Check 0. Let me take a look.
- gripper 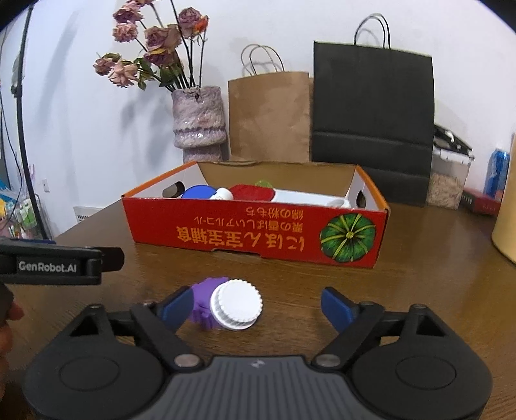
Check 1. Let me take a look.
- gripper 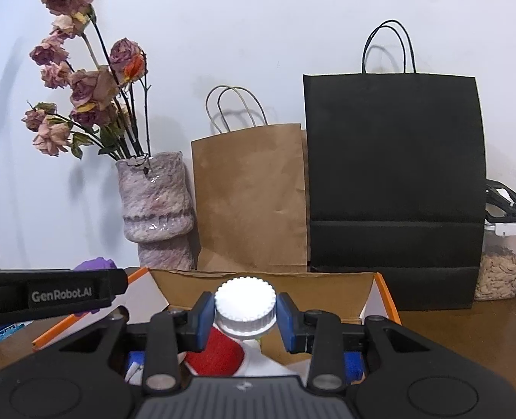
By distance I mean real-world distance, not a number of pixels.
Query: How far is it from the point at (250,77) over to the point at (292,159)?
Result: They're about 7.2 inches apart.
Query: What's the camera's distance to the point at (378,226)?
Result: The camera is 13.6 inches from the point at (378,226).
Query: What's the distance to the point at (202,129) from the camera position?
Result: Approximately 20.4 inches.
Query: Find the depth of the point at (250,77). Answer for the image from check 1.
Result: That's 18.5 inches.
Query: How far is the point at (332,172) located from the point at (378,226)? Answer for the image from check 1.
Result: They're about 3.6 inches apart.
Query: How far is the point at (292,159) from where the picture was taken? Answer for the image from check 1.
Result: The depth is 16.4 inches.
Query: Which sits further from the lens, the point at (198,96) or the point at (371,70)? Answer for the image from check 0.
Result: My answer is the point at (198,96).
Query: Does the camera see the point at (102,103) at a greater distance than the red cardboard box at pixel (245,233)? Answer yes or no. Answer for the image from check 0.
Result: yes
